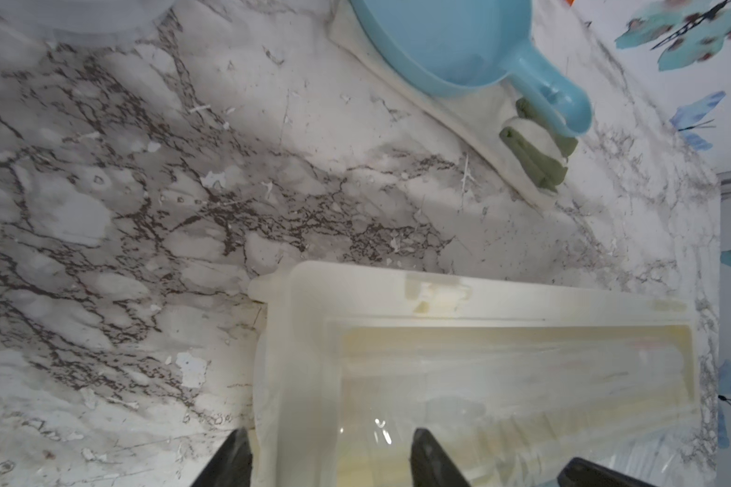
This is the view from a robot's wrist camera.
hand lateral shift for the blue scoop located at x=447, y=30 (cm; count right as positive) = +9.1
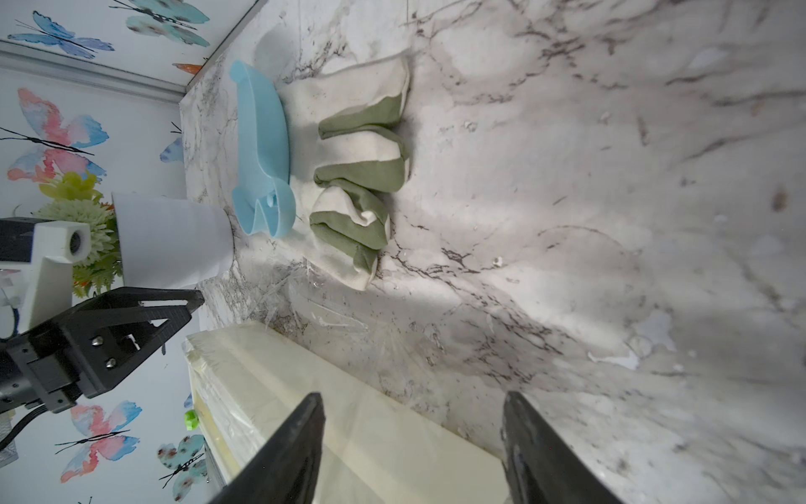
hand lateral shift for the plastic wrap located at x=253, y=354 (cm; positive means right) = -14.3
